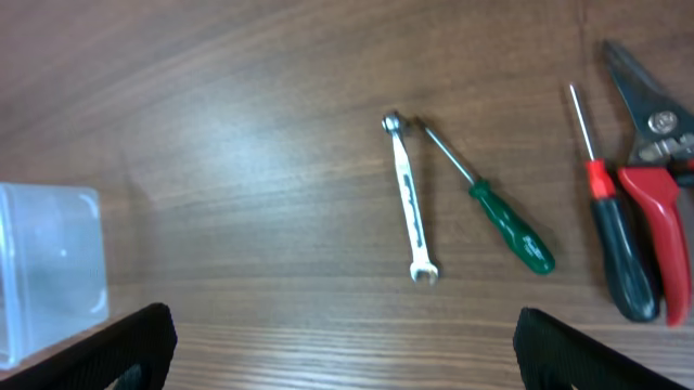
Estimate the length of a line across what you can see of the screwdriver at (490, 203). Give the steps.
Physical span ≈ 13.6 cm
Edge pixels: (417, 121), (550, 272)
Apparent span = sqrt((550 - 417)^2 + (272 - 121)^2) = 201 px
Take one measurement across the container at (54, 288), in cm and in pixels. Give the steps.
Physical span ≈ 16.2 cm
Edge pixels: (54, 186), (54, 343)
Apparent span = 343 - 186 = 157 px
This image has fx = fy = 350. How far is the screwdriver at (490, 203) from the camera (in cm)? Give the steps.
Depth = focal length * physical span / apparent span = 350 * 13.6 / 201 = 23.7 cm
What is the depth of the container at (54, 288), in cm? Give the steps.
Depth = focal length * physical span / apparent span = 350 * 16.2 / 157 = 36.1 cm
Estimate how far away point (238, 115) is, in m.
0.330
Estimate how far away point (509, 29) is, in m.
0.237
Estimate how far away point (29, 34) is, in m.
0.456
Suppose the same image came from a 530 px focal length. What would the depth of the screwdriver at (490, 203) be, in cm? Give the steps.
Depth = focal length * physical span / apparent span = 530 * 13.6 / 201 = 35.9 cm
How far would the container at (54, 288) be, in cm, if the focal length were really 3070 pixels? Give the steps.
Depth = focal length * physical span / apparent span = 3070 * 16.2 / 157 = 316.8 cm
